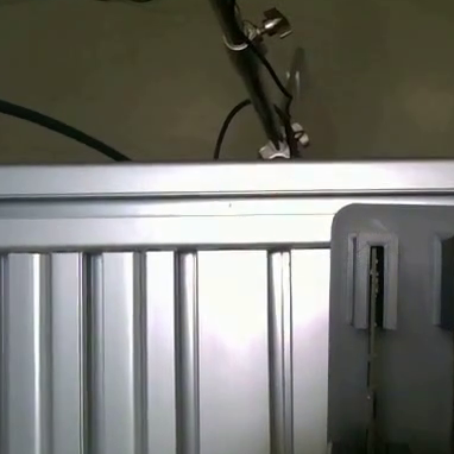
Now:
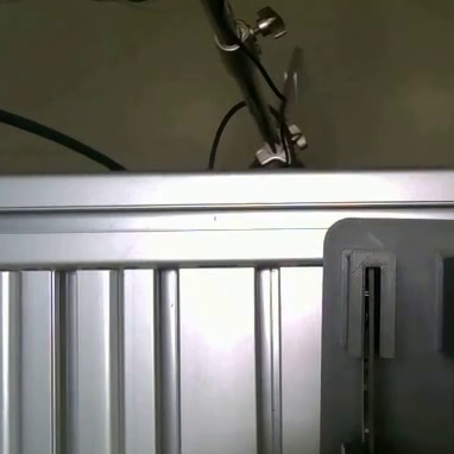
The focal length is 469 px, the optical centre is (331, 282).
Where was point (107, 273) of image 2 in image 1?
[130, 255]
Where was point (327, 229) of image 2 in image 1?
[334, 215]
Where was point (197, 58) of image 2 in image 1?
[201, 57]
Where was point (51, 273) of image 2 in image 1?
[79, 255]
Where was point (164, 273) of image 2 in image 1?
[183, 256]
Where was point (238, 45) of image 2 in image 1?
[246, 44]
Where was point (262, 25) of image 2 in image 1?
[268, 25]
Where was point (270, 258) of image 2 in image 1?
[281, 241]
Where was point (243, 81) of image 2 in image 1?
[249, 79]
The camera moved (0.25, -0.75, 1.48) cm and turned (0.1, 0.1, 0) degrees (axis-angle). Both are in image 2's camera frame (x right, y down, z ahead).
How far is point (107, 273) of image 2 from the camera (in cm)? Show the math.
Same point in image 1: (130, 255)
Lens distortion: small
Corrected for the turn = (130, 255) rotated by (-0.1, -0.1, 0) degrees = (129, 256)
Shift in x = 129 − 107 = 22 px
Pixels from centre = 129 − 331 = -202 px
Depth = (focal length × move right − pixels from centre × move ahead) / shift = (469 × 0.25 − (-202) × 1.48) / 22 = (117.25 − (-298.96)) / 22 = 416.21 / 22 = 18.9 cm
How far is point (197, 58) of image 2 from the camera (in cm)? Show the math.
Same point in image 1: (201, 57)
Lens distortion: small
Corrected for the turn = (201, 57) rotated by (-0.1, -0.1, 0) degrees = (200, 58)
Shift in x = 200 − 197 = 3 px, too small to triangulate
Depth by eye ≈ 103.7 cm
